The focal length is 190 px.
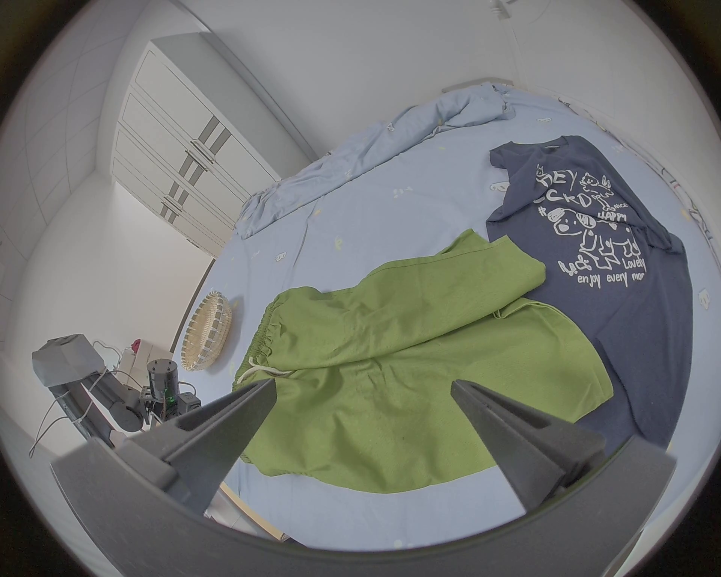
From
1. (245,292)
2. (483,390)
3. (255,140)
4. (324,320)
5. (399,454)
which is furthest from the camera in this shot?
(255,140)

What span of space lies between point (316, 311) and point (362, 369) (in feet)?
0.372

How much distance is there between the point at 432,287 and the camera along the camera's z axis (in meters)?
0.246

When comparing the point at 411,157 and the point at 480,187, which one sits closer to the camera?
the point at 480,187

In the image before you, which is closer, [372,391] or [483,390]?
[483,390]

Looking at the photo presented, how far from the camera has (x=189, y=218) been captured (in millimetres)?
1502

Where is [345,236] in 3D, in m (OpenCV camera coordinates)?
(-0.035, -0.122, 0.450)

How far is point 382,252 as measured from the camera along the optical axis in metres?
0.361

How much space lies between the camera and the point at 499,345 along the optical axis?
0.182 m

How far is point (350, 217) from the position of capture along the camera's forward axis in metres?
0.484

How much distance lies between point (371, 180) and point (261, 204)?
0.685 metres

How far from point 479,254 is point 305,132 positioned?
1.724 m

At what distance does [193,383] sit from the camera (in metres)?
0.497

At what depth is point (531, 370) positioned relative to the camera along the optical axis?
14.8 centimetres

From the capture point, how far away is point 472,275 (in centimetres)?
22.4

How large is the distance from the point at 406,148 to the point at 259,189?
1.180 metres

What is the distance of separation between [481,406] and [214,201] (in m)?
1.971

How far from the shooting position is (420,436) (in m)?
0.174

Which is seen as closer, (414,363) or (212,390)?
(414,363)

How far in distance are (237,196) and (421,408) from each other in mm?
1758

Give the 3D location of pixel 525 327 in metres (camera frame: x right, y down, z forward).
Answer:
(0.179, 0.041, 0.169)

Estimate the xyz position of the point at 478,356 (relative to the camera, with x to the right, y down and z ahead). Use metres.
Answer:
(0.129, 0.074, 0.187)

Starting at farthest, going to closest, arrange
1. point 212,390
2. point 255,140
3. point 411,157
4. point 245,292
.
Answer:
point 255,140, point 245,292, point 411,157, point 212,390
